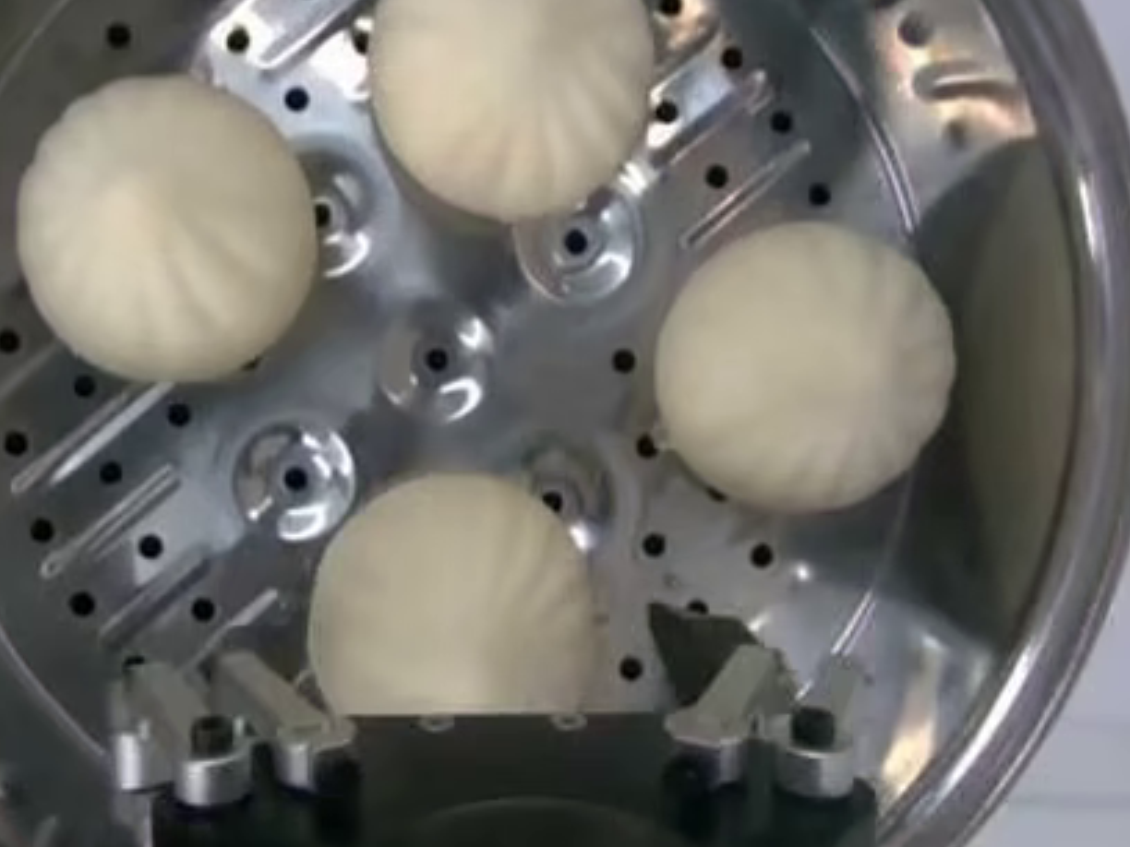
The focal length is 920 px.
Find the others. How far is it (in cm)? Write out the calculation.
Location: (167, 222)
Edges: (166, 76), (166, 380)
Apparent size = 380 - 76 = 304 px
Physical size ~ 7.3 cm
Depth = focal length * physical size / apparent size = 920 * 7.3 / 304 = 22.1 cm
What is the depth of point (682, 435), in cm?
23.5
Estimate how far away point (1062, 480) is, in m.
0.196
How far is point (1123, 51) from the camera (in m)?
0.402
